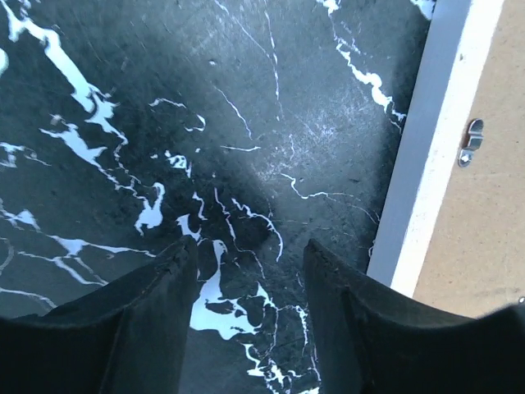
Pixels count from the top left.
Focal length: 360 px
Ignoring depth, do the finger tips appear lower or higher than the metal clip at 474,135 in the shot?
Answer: lower
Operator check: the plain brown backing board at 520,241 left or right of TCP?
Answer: right
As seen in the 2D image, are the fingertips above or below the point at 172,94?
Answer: below
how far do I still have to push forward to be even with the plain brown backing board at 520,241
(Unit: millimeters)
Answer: about 29 millimeters
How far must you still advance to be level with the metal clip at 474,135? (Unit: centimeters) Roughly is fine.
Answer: about 5 centimeters
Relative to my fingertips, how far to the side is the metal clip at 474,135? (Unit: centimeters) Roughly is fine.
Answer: 11 centimeters right
